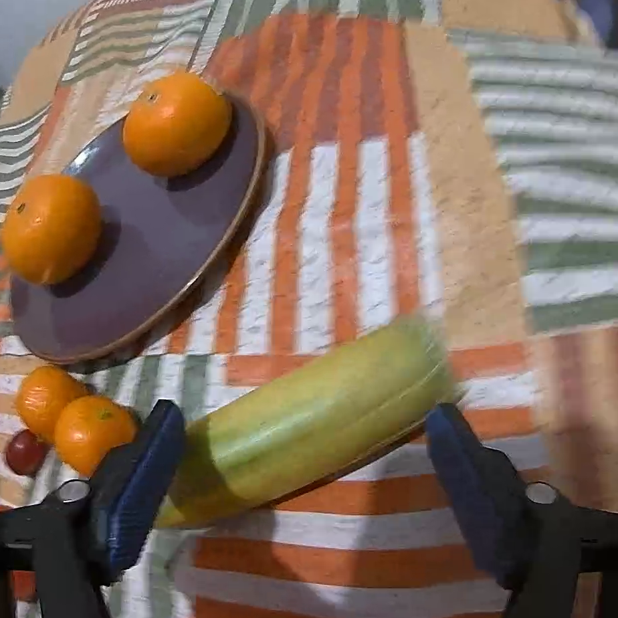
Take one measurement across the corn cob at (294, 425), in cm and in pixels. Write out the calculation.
True span: about 3.3 cm
Edges: (273, 381), (320, 480)
Span in the image = sqrt((320 - 273)^2 + (480 - 381)^2) = 110 px
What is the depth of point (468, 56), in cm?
20.0
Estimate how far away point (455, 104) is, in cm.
18.7
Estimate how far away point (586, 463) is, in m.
0.102
